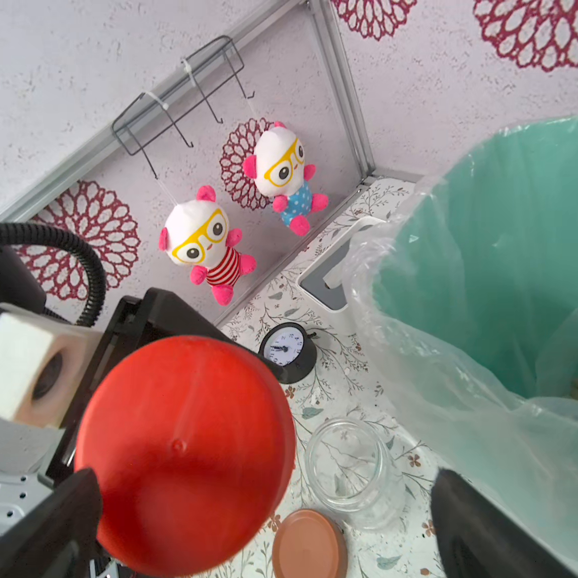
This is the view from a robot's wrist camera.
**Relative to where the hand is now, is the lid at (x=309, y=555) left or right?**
right

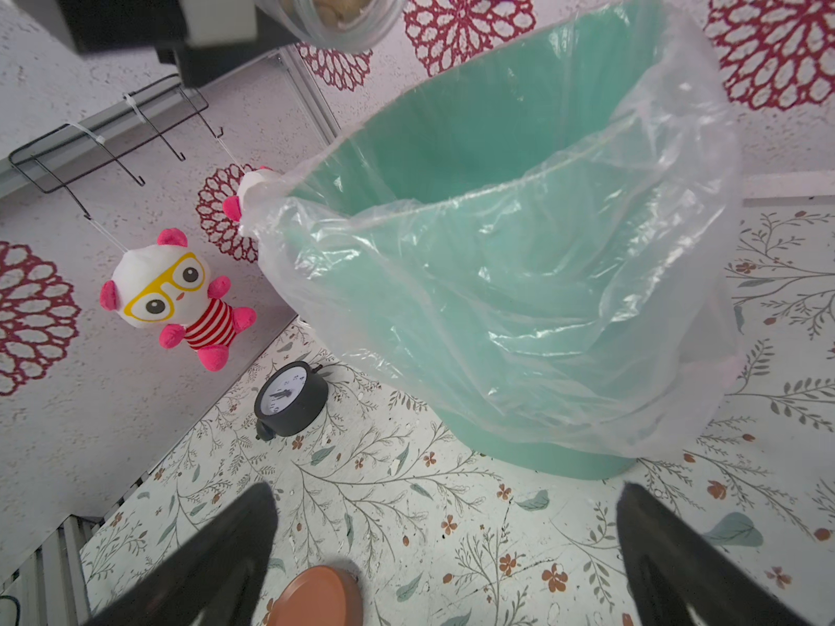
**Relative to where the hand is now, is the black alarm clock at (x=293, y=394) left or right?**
left

